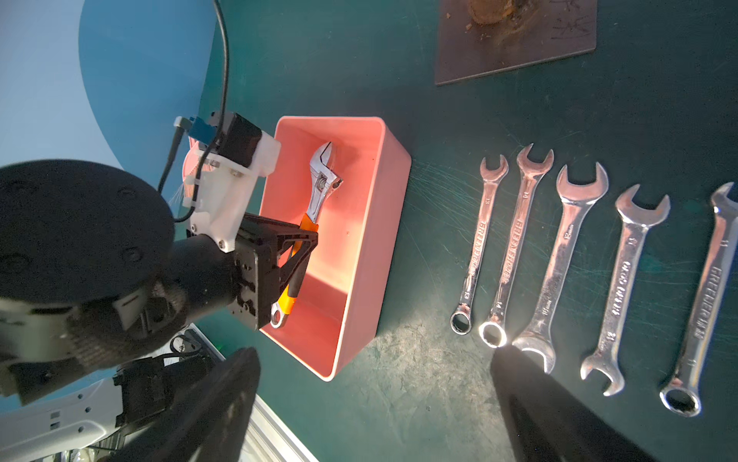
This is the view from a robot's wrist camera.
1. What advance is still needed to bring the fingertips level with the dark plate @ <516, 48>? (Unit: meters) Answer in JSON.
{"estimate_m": 0.240}
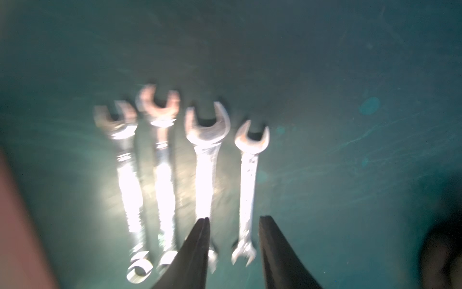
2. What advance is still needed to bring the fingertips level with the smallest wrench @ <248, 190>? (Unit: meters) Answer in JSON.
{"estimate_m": 0.060}
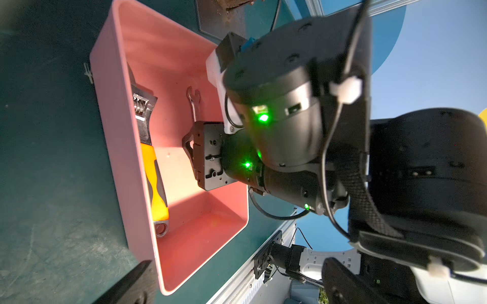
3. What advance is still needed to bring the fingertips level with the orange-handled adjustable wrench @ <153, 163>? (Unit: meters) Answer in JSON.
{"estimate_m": 0.119}
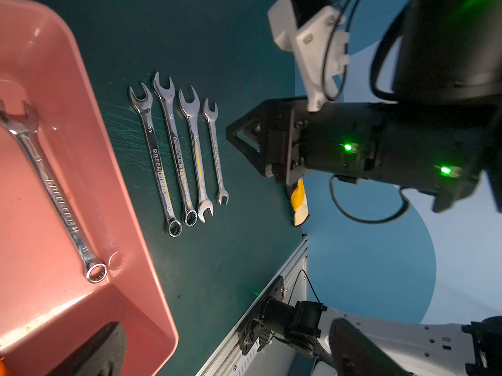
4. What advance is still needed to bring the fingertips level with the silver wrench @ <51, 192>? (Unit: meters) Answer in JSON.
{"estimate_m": 0.091}
